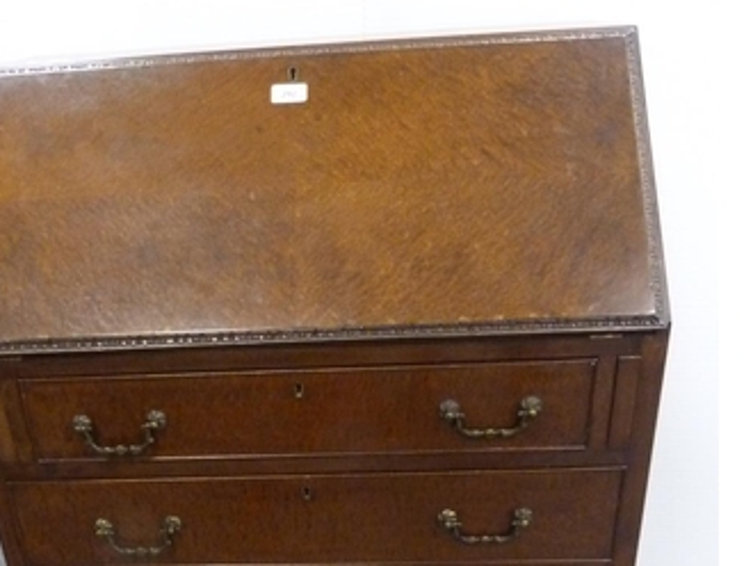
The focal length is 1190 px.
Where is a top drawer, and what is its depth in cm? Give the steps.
Pixel: (306, 414)
Opposite edges: (1, 441), (589, 405)
Apparent span = √((589 - 1)² + (441 - 405)²) = 589 px
Physical span ≈ 63.9 cm
Depth = focal length × physical span / apparent span = 1190 × 63.9 / 589 = 129.1 cm
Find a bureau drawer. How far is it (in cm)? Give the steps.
Pixel: (322, 519)
Opposite edges: (17, 523), (614, 514)
Apparent span = √((614 - 17)² + (523 - 514)²) = 597 px
Physical span ≈ 68.1 cm
Depth = focal length × physical span / apparent span = 1190 × 68.1 / 597 = 135.7 cm
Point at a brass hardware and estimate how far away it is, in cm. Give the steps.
Pixel: (489, 434)
Opposite edges: (446, 421), (539, 414)
Apparent span = √((539 - 446)² + (421 - 414)²) = 93 px
Physical span ≈ 10.0 cm
Depth = focal length × physical span / apparent span = 1190 × 10.0 / 93 = 128.0 cm
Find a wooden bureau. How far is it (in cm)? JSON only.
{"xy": [316, 384], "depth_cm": 127.0}
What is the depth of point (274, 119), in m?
1.35
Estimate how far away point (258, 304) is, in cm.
125.6
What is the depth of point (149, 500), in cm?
135.6
